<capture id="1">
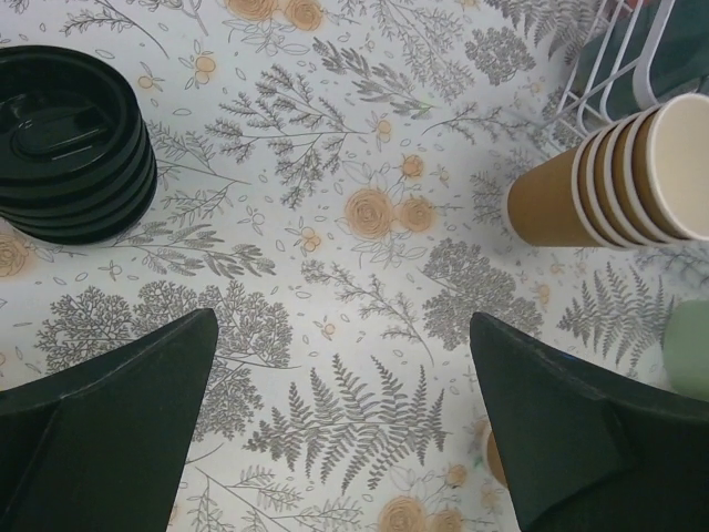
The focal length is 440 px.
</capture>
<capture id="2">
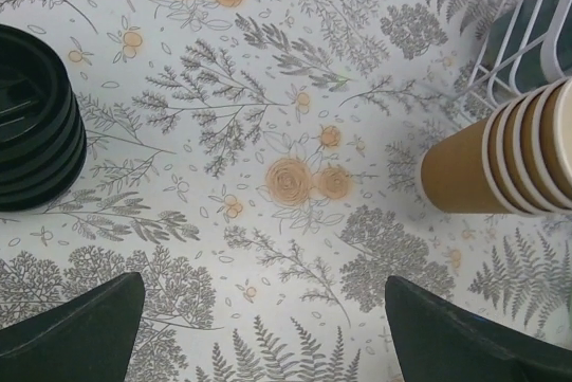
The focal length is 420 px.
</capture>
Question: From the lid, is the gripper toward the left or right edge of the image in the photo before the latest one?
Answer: Right.

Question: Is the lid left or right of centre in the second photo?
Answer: Left.

